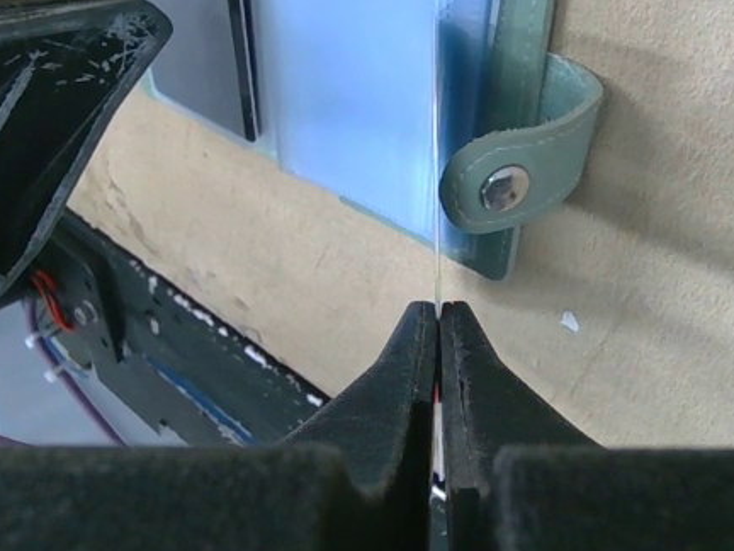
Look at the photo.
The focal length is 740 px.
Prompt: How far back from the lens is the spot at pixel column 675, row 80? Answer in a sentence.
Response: Looking through the camera, the spot at pixel column 675, row 80 is about 13.3 cm away.

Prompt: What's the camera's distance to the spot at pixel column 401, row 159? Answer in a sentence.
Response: From the lens, the spot at pixel column 401, row 159 is about 18.5 cm away.

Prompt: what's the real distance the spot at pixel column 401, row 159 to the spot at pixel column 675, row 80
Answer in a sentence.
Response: Between the spot at pixel column 401, row 159 and the spot at pixel column 675, row 80, the distance is 7.2 cm.

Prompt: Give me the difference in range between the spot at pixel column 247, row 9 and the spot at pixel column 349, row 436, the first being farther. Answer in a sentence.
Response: Relative to the camera, the spot at pixel column 247, row 9 is deeper than the spot at pixel column 349, row 436 by 11.4 cm.

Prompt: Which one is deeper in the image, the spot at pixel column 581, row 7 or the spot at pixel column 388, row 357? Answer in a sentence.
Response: Of the two, the spot at pixel column 388, row 357 and the spot at pixel column 581, row 7, the farther is the spot at pixel column 581, row 7.

